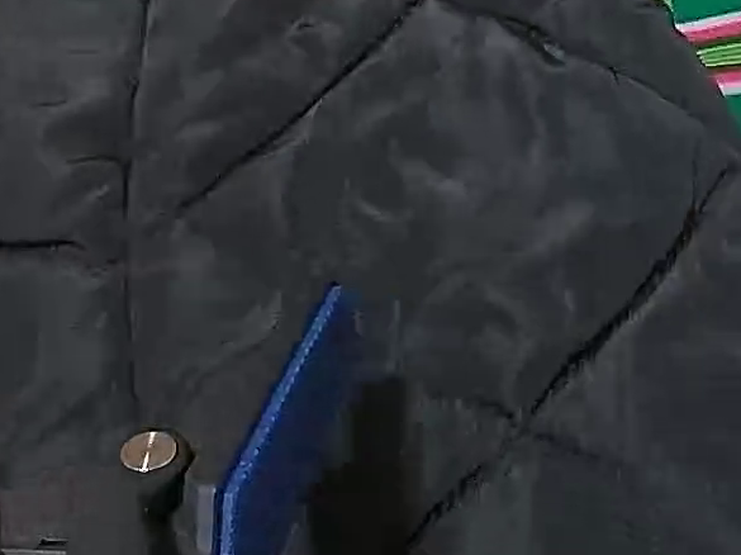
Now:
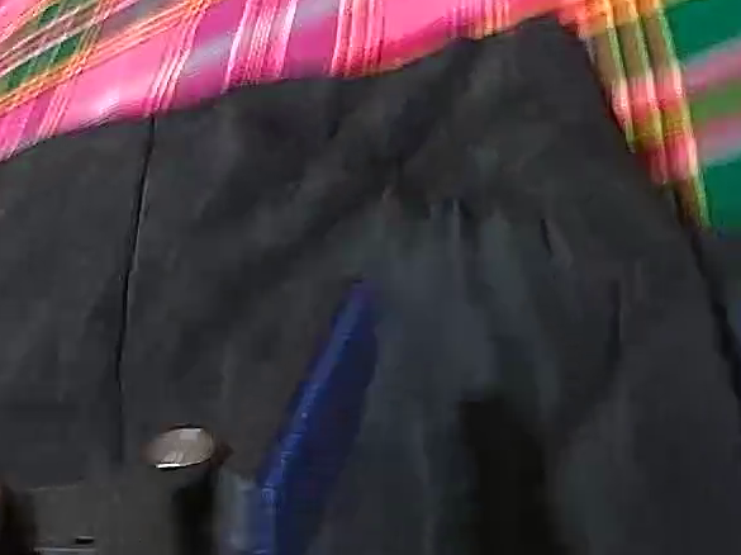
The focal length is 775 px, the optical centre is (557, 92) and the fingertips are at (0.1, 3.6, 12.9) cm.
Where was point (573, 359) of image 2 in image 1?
[591, 269]
